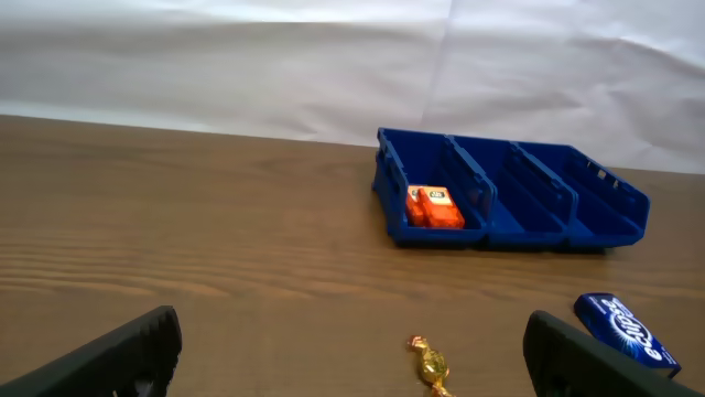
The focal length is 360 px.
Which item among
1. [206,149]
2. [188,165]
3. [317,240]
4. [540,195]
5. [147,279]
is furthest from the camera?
[206,149]

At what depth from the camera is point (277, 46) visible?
0.51 meters

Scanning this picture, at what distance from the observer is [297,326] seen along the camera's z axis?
29.0cm

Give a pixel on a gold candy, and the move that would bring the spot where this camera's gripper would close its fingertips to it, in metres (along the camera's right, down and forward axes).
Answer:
(431,364), offset (0.065, 0.088, 0.170)

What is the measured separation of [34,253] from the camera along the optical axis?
31.5 centimetres

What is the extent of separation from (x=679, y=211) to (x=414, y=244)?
51.3cm

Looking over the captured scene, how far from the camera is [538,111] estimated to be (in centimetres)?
59.0

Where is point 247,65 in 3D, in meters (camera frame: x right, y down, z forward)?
(-0.142, -0.195, 0.519)

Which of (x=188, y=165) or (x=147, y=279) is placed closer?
(x=147, y=279)

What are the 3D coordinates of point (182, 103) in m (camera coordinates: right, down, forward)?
(-0.248, -0.147, 0.543)

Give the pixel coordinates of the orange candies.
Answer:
(434, 206)

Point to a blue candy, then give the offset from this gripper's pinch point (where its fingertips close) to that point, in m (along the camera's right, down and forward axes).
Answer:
[624,329], offset (0.236, 0.074, 0.203)

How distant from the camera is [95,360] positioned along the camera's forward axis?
0.07 meters

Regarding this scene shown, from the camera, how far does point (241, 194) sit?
1.444 feet

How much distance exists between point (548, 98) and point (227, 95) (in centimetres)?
51.1

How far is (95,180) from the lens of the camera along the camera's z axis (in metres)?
0.42

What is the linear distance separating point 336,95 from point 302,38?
0.311 ft

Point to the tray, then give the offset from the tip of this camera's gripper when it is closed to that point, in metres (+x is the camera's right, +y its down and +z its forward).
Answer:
(573, 225), offset (0.252, -0.007, 0.295)

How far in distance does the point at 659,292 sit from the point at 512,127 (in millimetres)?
311

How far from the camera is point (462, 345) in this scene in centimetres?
29.8

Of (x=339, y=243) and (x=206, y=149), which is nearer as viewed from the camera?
(x=339, y=243)
